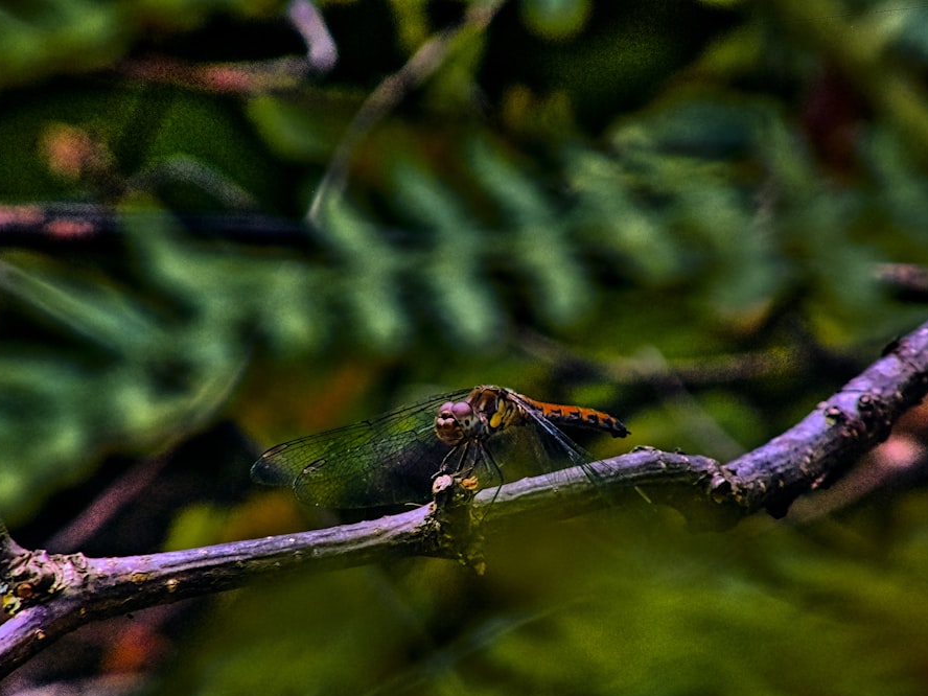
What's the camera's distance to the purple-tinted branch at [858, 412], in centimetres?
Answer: 19.2 cm
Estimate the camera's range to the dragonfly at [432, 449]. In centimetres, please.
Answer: 20.6 cm
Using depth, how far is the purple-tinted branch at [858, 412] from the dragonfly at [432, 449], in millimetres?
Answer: 57 mm
